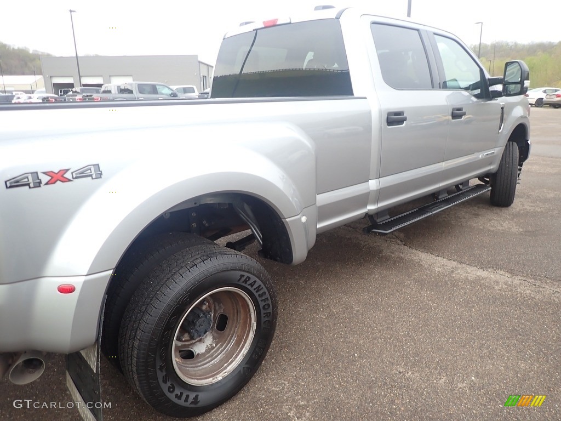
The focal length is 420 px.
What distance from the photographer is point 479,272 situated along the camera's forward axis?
11.3 ft

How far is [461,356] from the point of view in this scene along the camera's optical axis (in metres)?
2.38

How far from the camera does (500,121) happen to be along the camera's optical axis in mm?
4422

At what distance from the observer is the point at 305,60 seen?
3154mm

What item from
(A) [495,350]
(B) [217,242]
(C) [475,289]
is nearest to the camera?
(A) [495,350]

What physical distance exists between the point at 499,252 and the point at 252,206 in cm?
267

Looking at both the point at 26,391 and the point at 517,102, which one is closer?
the point at 26,391

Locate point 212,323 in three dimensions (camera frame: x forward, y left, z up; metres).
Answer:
(2.09, 0.34, -0.56)

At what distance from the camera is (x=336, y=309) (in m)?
2.90

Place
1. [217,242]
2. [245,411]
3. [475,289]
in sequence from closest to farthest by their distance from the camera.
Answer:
[245,411] → [475,289] → [217,242]

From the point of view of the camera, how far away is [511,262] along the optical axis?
12.0 ft

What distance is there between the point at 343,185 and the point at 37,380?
2.06 meters

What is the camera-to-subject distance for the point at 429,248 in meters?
3.97

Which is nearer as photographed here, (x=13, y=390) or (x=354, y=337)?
(x=13, y=390)

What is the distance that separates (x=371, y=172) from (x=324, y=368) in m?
1.31

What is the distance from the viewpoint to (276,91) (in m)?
3.38

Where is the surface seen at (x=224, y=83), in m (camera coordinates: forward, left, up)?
(3.93, 0.52, 1.18)

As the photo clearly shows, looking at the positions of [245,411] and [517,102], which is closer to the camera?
[245,411]

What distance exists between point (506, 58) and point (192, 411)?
66.7 m

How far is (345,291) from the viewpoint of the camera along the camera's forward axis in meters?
3.15

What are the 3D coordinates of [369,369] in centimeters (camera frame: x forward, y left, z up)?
(228, -48, -86)

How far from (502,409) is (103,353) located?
1909 millimetres

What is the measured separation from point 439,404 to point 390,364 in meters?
0.34
